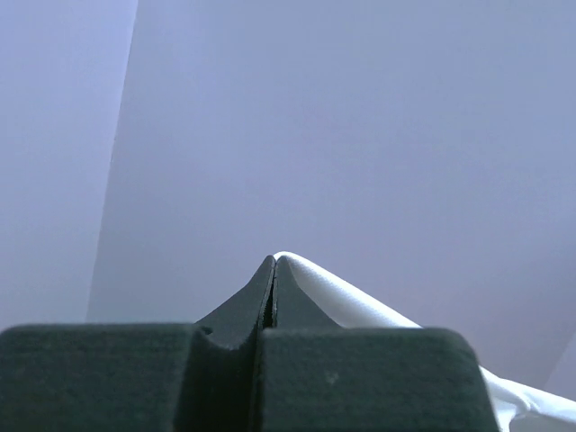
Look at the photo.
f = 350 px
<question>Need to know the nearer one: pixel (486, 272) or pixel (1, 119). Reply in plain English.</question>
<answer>Of pixel (486, 272) and pixel (1, 119), the camera is closer to pixel (1, 119).</answer>
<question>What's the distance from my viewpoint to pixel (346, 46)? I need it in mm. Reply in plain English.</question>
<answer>In this image, the depth of pixel (346, 46) is roughly 677 millimeters.</answer>
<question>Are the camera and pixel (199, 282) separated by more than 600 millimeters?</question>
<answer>yep</answer>
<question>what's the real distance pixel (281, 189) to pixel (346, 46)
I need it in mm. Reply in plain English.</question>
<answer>Measured point to point, pixel (281, 189) and pixel (346, 46) are 309 millimeters apart.</answer>
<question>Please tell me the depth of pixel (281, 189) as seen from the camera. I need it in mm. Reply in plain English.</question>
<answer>In camera coordinates, pixel (281, 189) has a depth of 754 millimeters.</answer>
